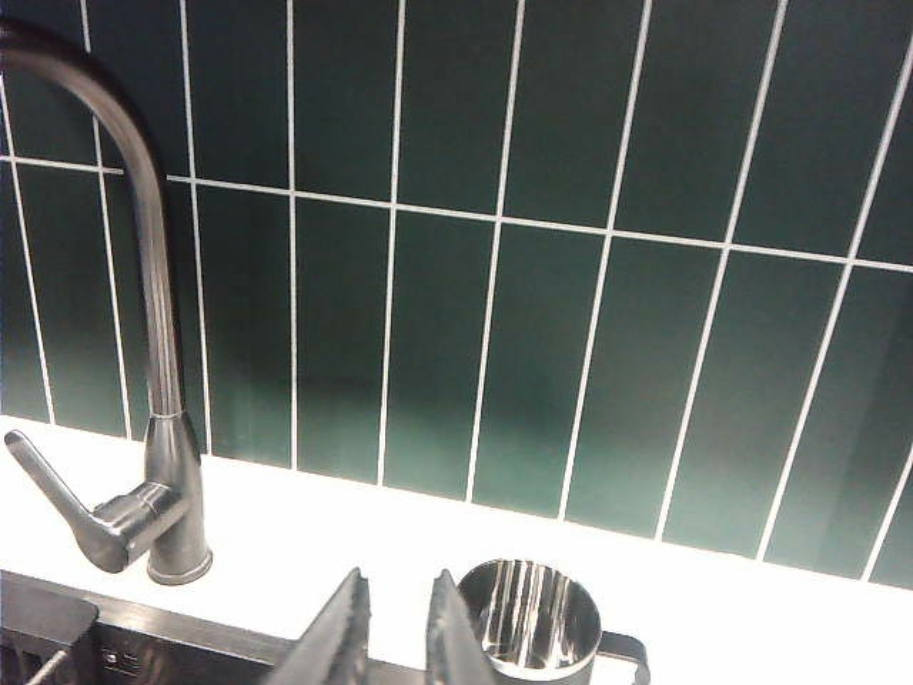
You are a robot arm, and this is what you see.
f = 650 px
Query: Compared to the mug at (534, 617), is the faucet at (157, 517) more to the left or to the right in this photo?
Result: left
Query: which direction does the lever at (111, 534) need to be dragged to reach the mug at (534, 617), right or left?
Result: right
Query: If the gripper moves 0.11 metres forward, will its fingertips undershoot the lever at (111, 534)? Write 1 for yes and 0 for no.
Result: 1
Query: Is it true that advancing the gripper 0.6 metres would make its fingertips undershoot the faucet at (157, 517)? Write 1 for yes and 0 for no.
Result: 0
